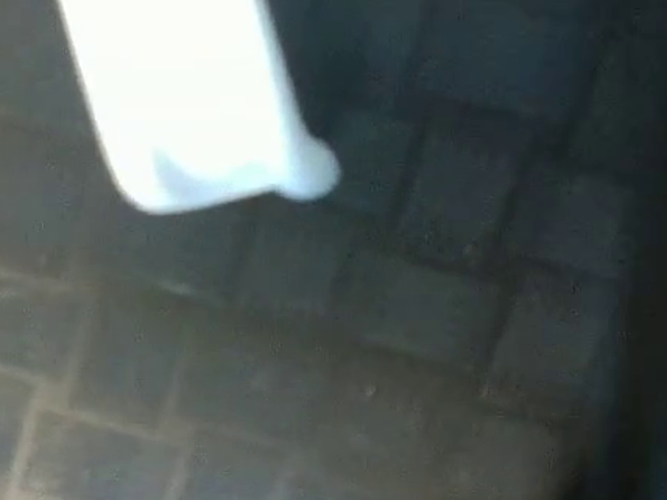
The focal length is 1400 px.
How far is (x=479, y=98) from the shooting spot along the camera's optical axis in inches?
4.46

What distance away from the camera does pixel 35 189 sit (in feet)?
0.370

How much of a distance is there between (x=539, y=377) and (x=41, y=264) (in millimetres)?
42

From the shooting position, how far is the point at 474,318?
0.118 meters

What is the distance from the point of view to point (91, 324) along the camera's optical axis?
116mm

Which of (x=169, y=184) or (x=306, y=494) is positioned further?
(x=306, y=494)

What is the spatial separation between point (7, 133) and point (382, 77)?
1.19 inches

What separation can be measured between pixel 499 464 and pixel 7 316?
0.043 m

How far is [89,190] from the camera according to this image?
0.113 meters

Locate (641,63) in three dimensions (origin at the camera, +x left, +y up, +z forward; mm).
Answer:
(-23, 14, 113)

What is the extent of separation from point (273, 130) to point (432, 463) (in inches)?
1.70

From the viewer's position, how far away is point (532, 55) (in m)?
0.113

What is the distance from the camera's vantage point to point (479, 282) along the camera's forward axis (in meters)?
0.117

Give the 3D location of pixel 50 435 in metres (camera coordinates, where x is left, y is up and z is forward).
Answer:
(0.024, -0.016, 0.118)

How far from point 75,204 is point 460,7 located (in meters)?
0.034

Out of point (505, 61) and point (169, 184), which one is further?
point (505, 61)

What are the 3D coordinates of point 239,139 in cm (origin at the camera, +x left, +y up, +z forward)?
(0.6, 0.7, 8.9)

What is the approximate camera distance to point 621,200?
116 mm

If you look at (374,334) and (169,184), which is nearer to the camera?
(169,184)

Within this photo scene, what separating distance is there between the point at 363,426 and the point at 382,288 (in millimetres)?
12

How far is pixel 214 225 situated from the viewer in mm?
115
